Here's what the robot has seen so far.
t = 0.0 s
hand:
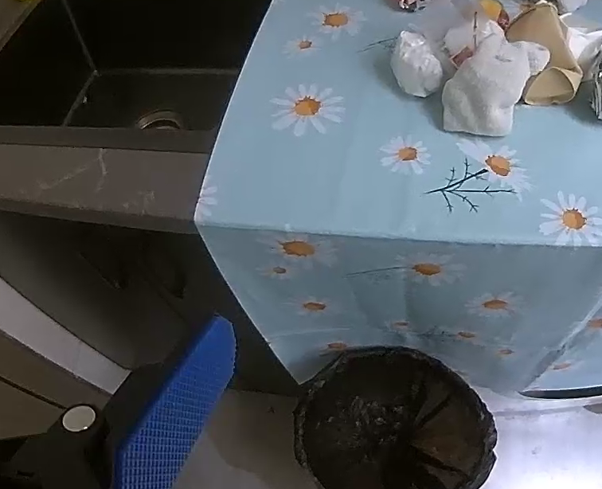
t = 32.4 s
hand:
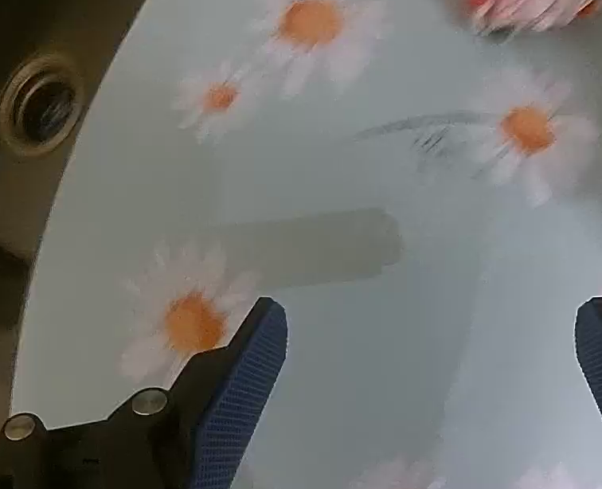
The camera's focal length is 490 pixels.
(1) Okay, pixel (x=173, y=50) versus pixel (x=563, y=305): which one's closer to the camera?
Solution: pixel (x=563, y=305)
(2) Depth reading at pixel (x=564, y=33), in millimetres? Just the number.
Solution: 193
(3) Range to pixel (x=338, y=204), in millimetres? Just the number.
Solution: 186
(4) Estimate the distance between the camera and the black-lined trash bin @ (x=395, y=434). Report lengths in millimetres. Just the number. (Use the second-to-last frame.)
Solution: 717
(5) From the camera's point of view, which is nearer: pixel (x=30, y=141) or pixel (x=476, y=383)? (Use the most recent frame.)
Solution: pixel (x=476, y=383)
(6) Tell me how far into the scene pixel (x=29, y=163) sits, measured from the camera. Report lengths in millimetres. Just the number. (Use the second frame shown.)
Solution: 416
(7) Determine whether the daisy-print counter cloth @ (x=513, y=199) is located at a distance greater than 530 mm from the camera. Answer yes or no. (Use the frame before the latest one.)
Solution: No
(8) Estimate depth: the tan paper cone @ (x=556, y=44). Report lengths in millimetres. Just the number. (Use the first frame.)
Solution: 352
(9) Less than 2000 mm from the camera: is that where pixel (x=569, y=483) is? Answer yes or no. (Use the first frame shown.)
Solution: Yes
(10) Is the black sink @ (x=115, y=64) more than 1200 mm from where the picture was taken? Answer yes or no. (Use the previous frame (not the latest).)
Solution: No
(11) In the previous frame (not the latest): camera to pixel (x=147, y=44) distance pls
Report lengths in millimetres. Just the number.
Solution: 723
